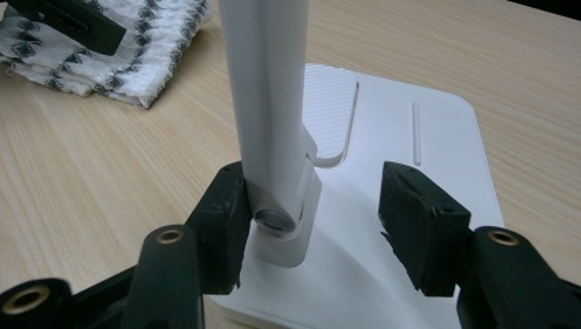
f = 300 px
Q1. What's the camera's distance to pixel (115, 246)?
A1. 0.134 m

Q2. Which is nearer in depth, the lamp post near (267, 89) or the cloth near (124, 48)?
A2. The lamp post

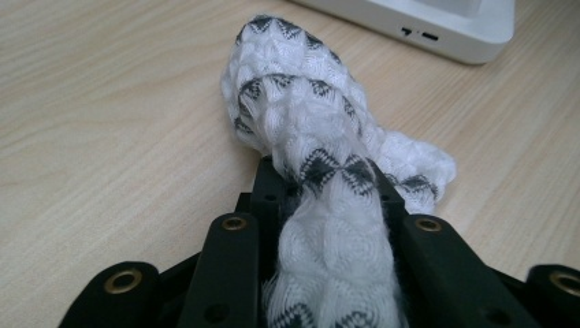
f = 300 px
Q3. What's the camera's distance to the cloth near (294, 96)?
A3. 0.081 m

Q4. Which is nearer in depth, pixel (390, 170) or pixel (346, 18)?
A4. Pixel (390, 170)

